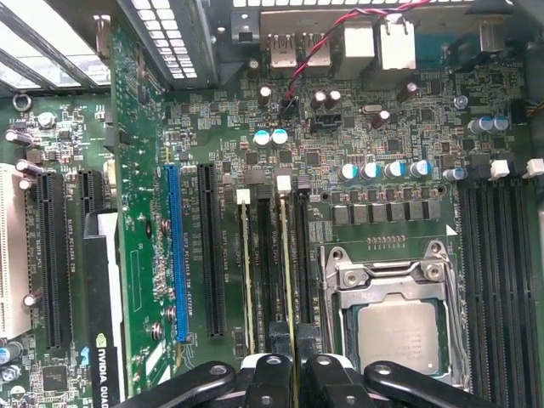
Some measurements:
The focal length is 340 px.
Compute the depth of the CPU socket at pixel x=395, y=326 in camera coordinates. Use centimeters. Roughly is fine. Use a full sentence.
Looking through the camera, the CPU socket at pixel x=395, y=326 is about 18 cm away.
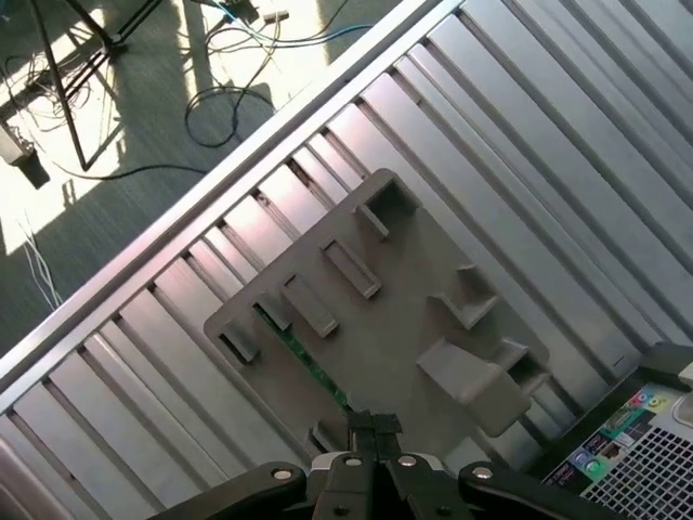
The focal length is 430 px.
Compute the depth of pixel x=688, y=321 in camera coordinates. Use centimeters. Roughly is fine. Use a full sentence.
Looking through the camera, pixel x=688, y=321 is about 37 cm away.
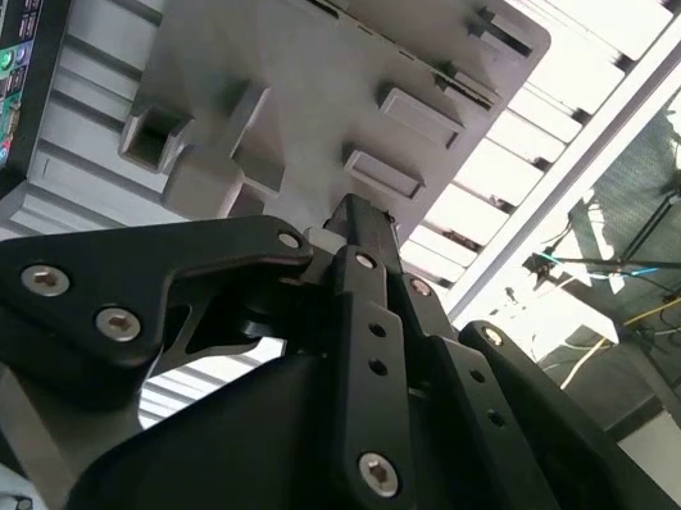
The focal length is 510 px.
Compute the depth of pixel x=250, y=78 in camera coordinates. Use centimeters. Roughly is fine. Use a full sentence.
Looking through the camera, pixel x=250, y=78 is about 32 cm away.
